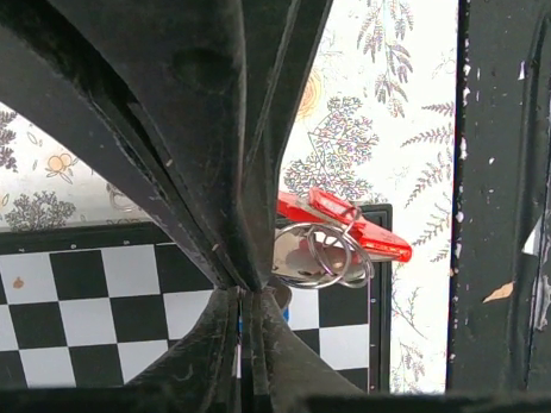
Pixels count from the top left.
Distance of the surface at (x=354, y=144) from the lens?
350 millimetres
Am I right that the surface at (x=75, y=138) is closer to the camera than the surface at (x=387, y=114), or not? Yes or no?
yes
At what distance from the camera does the surface at (x=419, y=263) appear?
374 millimetres
Relative to the camera, is the surface at (x=189, y=230) nearer than the surface at (x=548, y=224)? Yes or no?
yes
Is the surface at (x=445, y=385) nearer than 300 millimetres to the camera or not? Yes or no?
no
